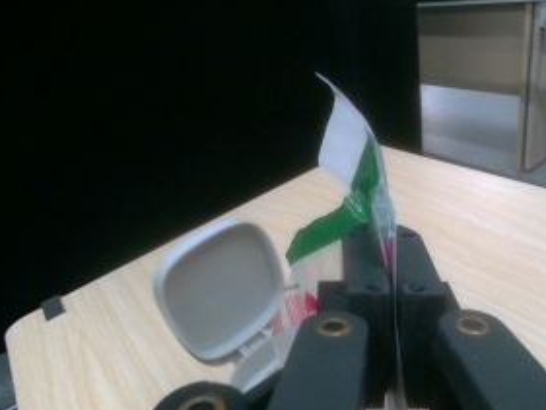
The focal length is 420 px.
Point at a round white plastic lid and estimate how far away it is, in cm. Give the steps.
Location: (218, 278)
Edges: (172, 325), (270, 246)
Size in the image = √((270 − 172)² + (325 − 246)²) = 126 px
Real size ≈ 7.2 cm
Distance = focal length × real size ÷ size in the image = 420 × 7.2 ÷ 126 = 24.0 cm
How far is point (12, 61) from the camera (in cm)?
82.9
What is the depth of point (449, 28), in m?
1.768
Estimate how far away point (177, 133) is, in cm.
103.4
